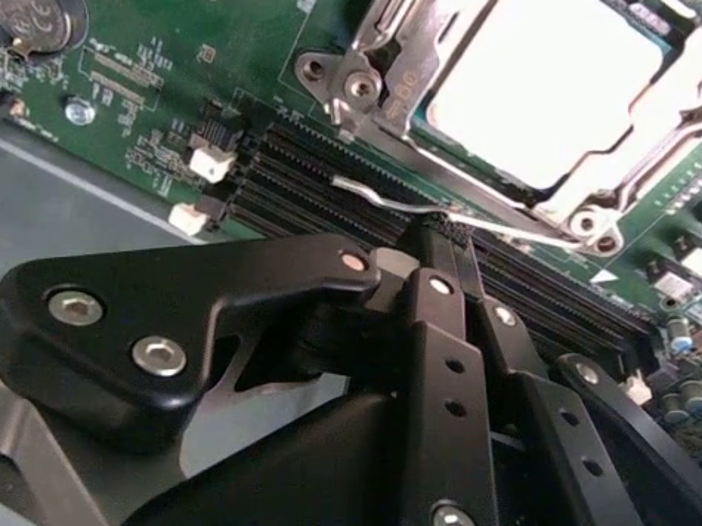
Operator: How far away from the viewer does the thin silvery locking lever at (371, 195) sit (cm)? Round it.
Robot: Approximately 16 cm.
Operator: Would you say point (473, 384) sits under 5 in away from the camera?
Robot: Yes.
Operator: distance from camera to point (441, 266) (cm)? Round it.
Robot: Approximately 13 cm.
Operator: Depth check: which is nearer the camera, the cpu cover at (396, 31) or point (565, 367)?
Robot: Point (565, 367).
